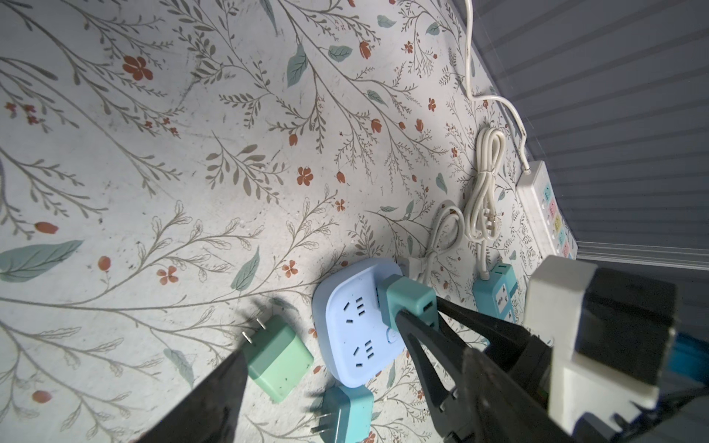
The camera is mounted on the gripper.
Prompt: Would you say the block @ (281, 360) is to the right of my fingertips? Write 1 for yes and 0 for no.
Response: 0

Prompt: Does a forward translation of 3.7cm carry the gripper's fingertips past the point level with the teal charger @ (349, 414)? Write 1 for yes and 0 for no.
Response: 0

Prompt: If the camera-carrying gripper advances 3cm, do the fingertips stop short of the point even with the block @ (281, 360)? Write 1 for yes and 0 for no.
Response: 1

